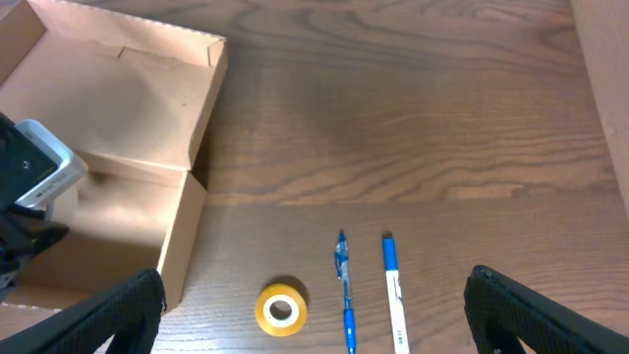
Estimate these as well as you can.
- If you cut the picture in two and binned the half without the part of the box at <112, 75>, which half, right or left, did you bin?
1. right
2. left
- 1
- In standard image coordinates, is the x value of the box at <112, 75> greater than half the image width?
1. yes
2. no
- 2
